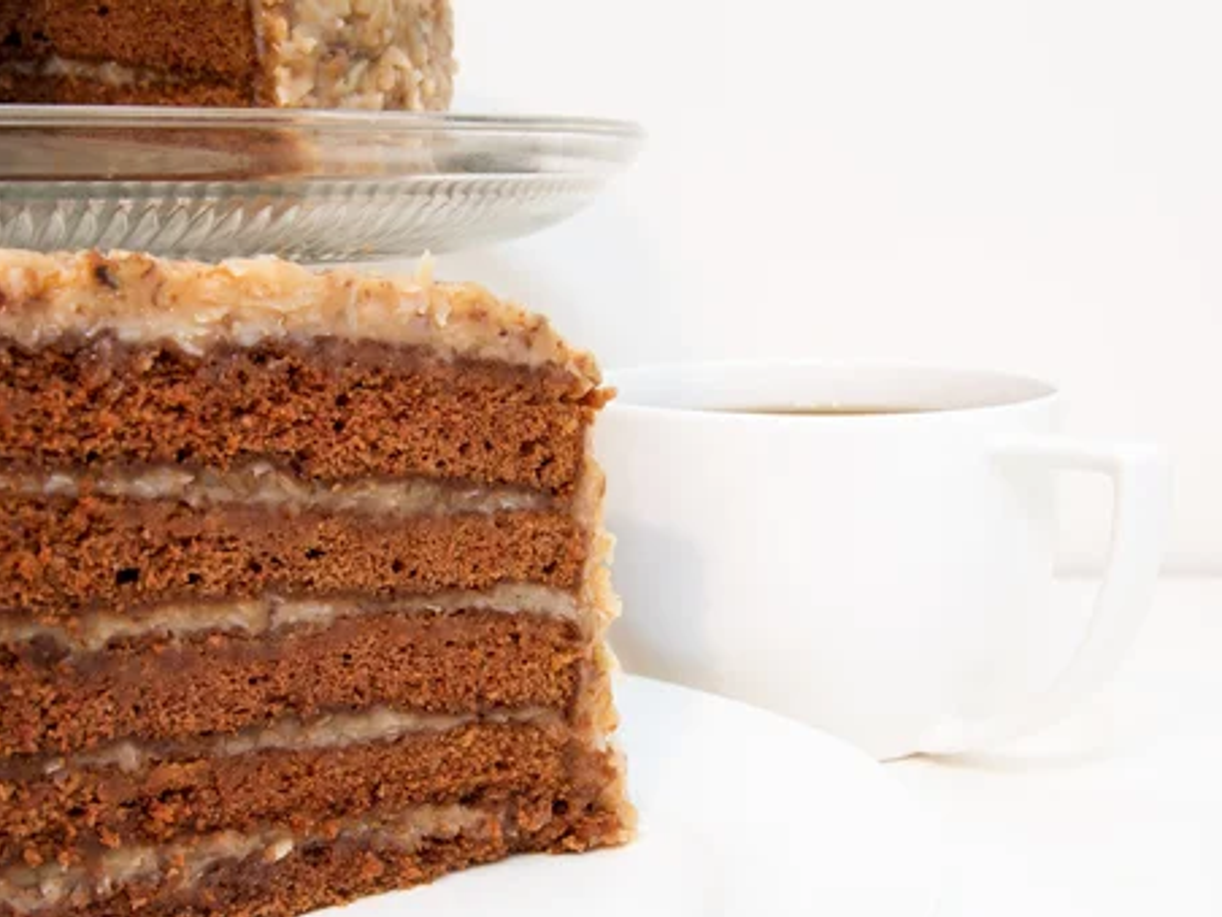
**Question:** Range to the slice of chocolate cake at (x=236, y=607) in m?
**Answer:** around 0.401 m

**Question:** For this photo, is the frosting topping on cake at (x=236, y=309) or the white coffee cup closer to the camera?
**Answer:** the frosting topping on cake

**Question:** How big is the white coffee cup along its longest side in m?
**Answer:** around 0.098 m

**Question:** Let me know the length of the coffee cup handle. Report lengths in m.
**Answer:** around 0.054 m

